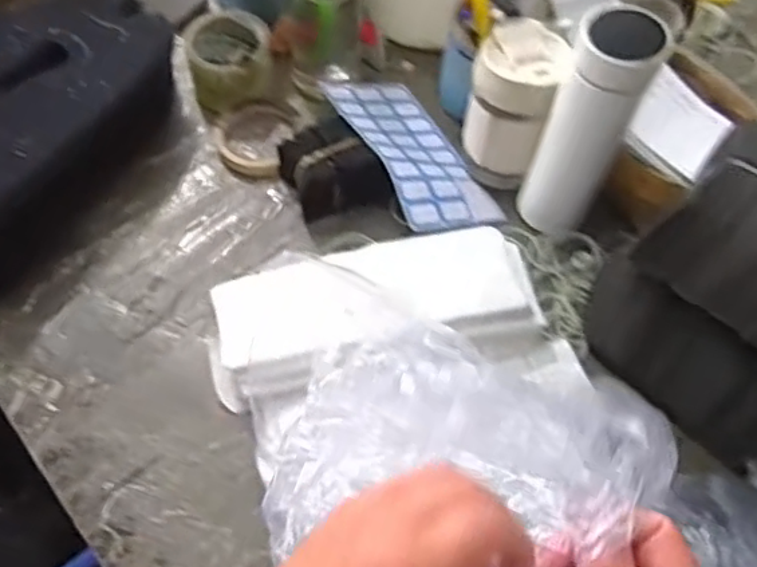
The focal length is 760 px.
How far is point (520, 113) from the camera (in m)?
0.681
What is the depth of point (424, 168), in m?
0.755
